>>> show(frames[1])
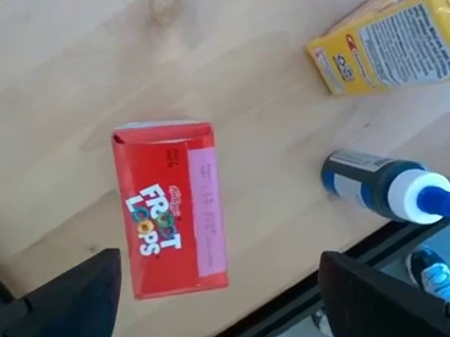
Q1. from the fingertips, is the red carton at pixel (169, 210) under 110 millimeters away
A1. Yes

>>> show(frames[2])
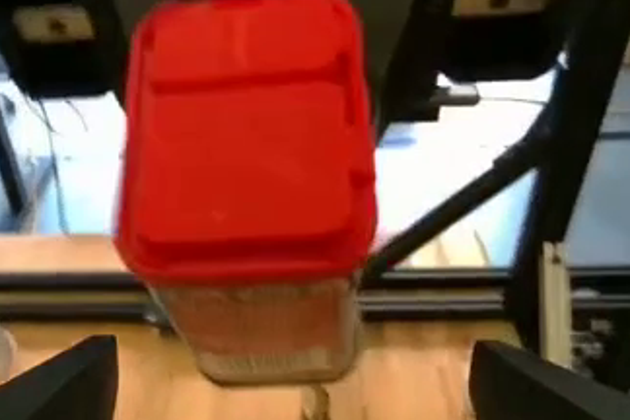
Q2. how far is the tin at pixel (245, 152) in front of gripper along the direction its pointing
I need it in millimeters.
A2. 18 millimeters

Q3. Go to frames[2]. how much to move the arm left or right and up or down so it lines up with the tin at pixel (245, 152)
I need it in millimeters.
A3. 8 millimeters left, then 34 millimeters up

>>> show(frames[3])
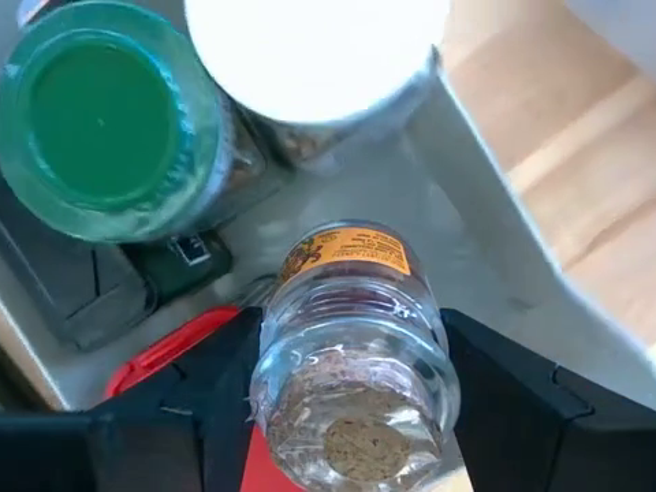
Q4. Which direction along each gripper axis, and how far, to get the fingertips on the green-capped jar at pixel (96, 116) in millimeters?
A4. 49 millimeters left, then 51 millimeters up, then 11 millimeters back

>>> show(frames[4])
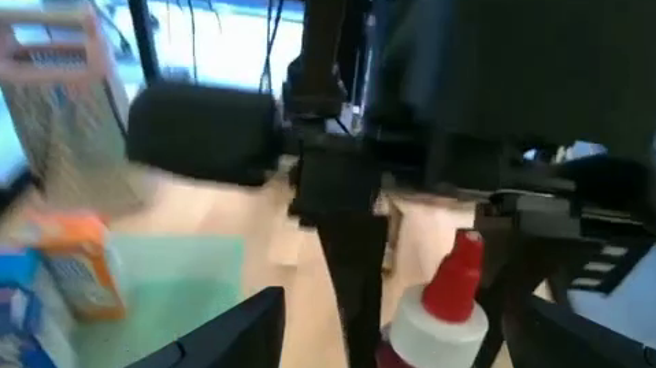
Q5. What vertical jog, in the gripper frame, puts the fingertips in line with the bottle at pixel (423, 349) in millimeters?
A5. 19 millimeters down

